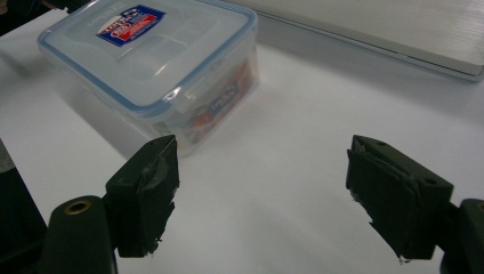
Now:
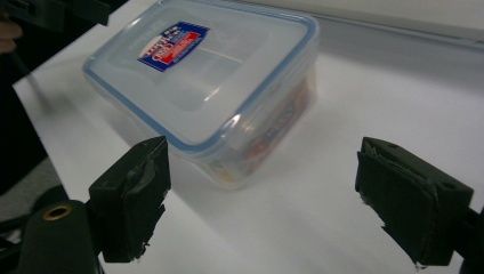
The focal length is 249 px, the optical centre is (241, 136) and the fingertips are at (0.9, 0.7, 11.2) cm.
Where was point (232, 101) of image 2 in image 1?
[180, 72]
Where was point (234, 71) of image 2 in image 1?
[183, 49]
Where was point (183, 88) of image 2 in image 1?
[137, 61]
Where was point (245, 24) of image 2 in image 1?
[198, 11]
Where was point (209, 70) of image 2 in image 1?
[162, 47]
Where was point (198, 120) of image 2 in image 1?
[148, 87]
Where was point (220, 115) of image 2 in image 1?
[168, 84]
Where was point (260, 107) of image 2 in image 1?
[203, 79]
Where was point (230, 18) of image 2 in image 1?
[185, 5]
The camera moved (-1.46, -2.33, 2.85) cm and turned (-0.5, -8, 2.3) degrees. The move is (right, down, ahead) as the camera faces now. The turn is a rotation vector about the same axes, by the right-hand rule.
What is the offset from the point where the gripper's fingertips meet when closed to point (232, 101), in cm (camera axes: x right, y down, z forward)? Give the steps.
Match in image 1: (180, 72)
Lens distortion: small
Without the rotation = (180, 72) rotated by (0.5, 8, -2.3) degrees = (213, 73)
Disparity in y = 73 - 101 = -28 px
Pixels from centre = 73 - 136 = -63 px
Depth = (focal length · move down - pixels from centre · move ahead) / disparity = (249 · (-2.33) - (-63) · 2.85) / (-28) = (-580.17 - (-179.55)) / (-28) = -400.62 / (-28) = 14.3 cm
Right of the camera = (x - centre x) · depth / focal length = (232 - 241) · 14.3 / 249 = -0.5 cm
Down from the camera = (y - centre y) · depth / focal length = (101 - 136) · 14.3 / 249 = -2.0 cm
From the fingertips = (right, down, depth) - fingertips = (-0.5, -2.0, 14.3) - (0.9, 0.7, 11.2) = (-1.4, -2.7, 3.1) cm
Would the fingertips close on that exact spot? no
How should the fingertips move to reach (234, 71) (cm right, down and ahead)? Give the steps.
Match in image 1: (183, 49)
Lens distortion: small
Without the rotation = (183, 49) rotated by (0.5, 8, -2.3) degrees = (215, 50)
Disparity in y = 50 - 71 = -21 px
Pixels from centre = 50 - 136 = -86 px
Depth = (focal length · move down - pixels from centre · move ahead) / disparity = (249 · (-2.33) - (-86) · 2.85) / (-21) = (-580.17 - (-245.1)) / (-21) = -335.07 / (-21) = 16.0 cm
Right of the camera = (x - centre x) · depth / focal length = (234 - 241) · 16.0 / 249 = -0.4 cm
Down from the camera = (y - centre y) · depth / focal length = (71 - 136) · 16.0 / 249 = -4.2 cm
From the fingertips = (right, down, depth) - fingertips = (-0.4, -4.2, 16.0) - (0.9, 0.7, 11.2) = (-1.3, -4.9, 4.8) cm
Would the fingertips close on that exact spot? no
